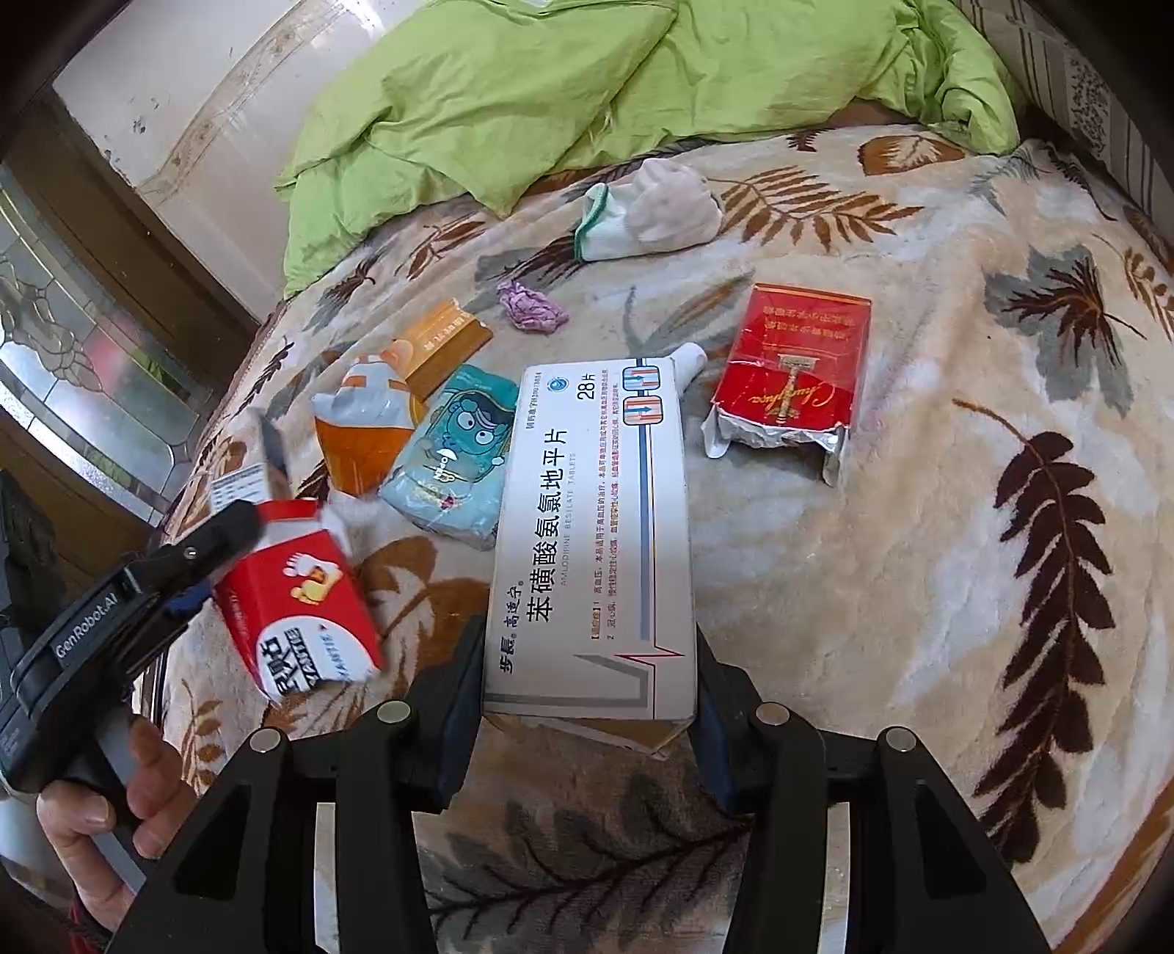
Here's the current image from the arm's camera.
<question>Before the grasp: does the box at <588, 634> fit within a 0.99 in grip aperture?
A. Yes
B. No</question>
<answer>B</answer>
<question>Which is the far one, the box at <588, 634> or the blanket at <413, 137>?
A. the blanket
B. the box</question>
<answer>A</answer>
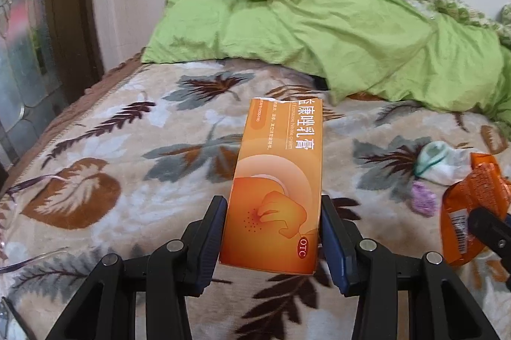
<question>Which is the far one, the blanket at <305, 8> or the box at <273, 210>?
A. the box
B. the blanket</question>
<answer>B</answer>
